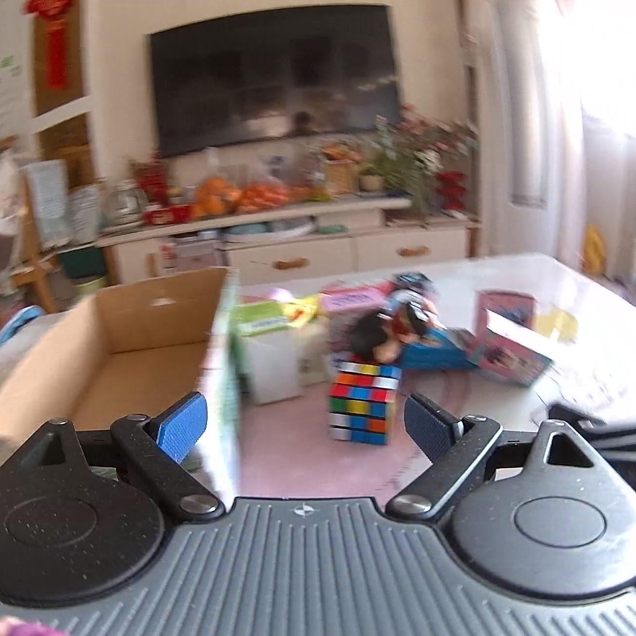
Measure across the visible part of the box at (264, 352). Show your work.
Physical size ≈ 5.4 cm
Edge pixels: (238, 356), (298, 347)
Size in the image = √((298 − 238)² + (356 − 347)²) = 61 px
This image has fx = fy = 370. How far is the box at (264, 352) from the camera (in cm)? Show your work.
Depth = focal length × physical size ÷ size in the image = 370 × 5.4 ÷ 61 = 32.8 cm
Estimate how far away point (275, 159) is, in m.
1.563
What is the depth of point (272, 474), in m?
0.260
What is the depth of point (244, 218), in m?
1.404
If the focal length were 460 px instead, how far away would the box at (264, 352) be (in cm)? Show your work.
Depth = focal length × physical size ÷ size in the image = 460 × 5.4 ÷ 61 = 40.7 cm
